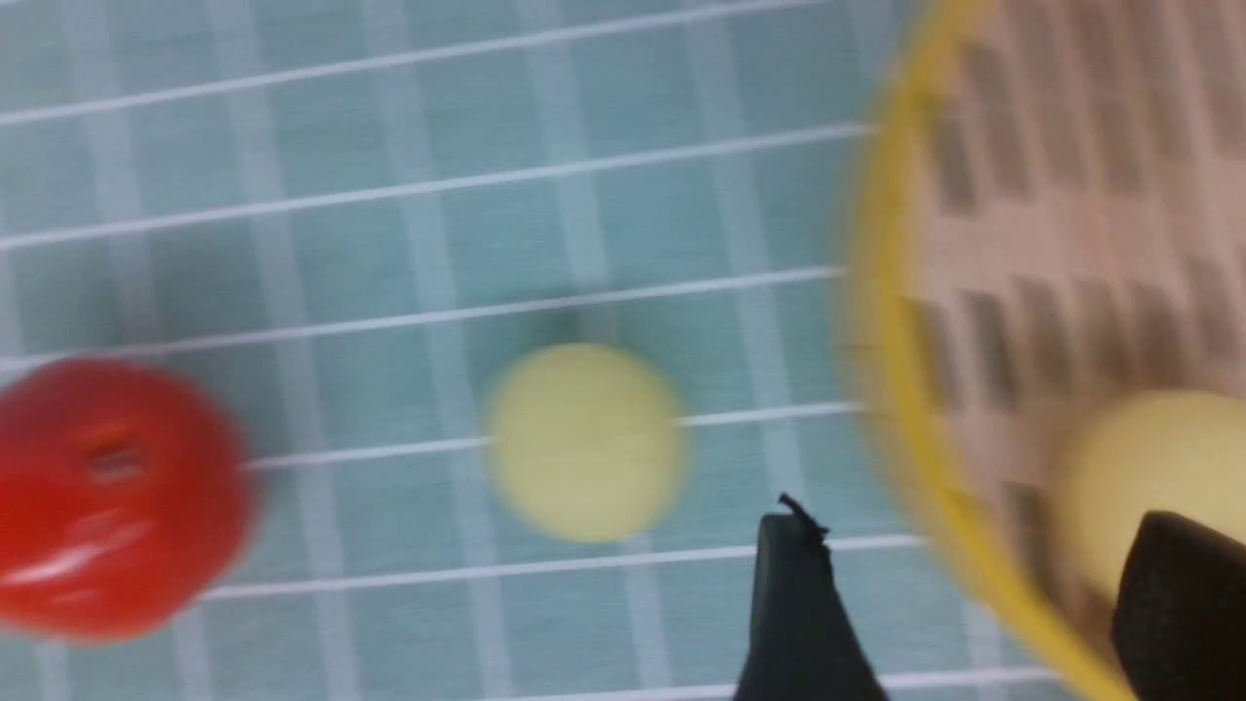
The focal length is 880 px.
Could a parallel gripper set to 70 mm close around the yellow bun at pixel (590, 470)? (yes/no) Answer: yes
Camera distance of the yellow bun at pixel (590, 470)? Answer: 9.0 in
